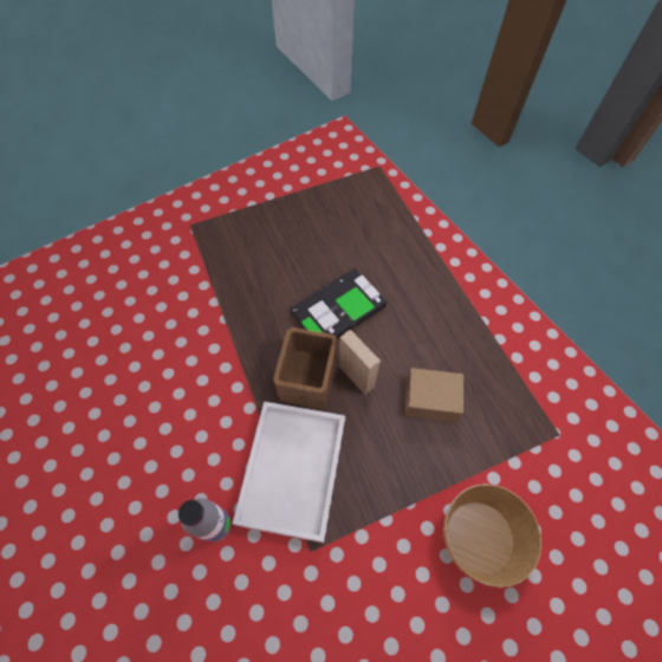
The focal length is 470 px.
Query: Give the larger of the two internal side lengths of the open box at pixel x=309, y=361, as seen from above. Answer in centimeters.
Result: 9.0
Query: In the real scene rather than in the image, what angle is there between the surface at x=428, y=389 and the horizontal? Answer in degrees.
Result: 0
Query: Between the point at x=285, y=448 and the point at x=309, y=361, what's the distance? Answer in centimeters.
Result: 15.9
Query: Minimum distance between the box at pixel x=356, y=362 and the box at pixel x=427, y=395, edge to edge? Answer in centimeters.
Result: 5.6
